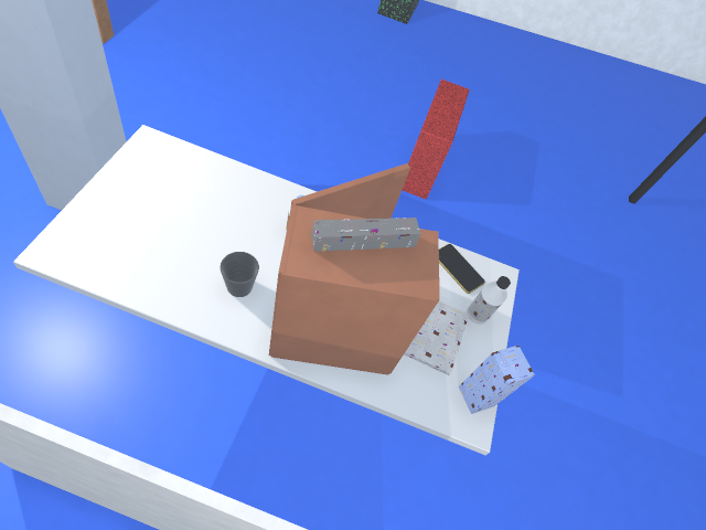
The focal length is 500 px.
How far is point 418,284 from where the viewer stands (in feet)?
3.011

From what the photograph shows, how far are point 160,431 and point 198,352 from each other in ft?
0.974

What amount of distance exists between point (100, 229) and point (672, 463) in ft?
7.150

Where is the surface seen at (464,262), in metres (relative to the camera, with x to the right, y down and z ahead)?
(0.318, -0.008, 1.424)

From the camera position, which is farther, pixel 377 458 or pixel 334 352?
pixel 377 458

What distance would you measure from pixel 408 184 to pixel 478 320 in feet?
4.120

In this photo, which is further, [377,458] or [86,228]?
[377,458]

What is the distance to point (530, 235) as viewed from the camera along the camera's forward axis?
2485mm

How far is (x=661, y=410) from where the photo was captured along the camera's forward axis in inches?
81.55

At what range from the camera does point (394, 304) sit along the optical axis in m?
0.926

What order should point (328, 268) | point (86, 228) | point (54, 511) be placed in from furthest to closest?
1. point (54, 511)
2. point (86, 228)
3. point (328, 268)

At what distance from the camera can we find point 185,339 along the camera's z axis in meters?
1.860

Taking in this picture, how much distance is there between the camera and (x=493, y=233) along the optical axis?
96.35 inches

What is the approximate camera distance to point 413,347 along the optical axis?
123.8 cm

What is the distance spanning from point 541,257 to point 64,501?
83.91 inches

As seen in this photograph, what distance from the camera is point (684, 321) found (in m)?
2.361

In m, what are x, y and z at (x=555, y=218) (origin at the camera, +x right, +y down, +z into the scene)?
(1.047, -0.242, 2.589)

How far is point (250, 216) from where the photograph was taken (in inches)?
54.42

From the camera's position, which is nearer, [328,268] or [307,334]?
[328,268]

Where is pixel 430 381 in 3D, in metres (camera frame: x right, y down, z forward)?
(0.188, 0.281, 1.209)

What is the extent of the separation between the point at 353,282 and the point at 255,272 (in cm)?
40.3

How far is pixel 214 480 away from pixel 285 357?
0.724 m

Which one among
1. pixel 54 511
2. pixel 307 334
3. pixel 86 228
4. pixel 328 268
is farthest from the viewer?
pixel 54 511
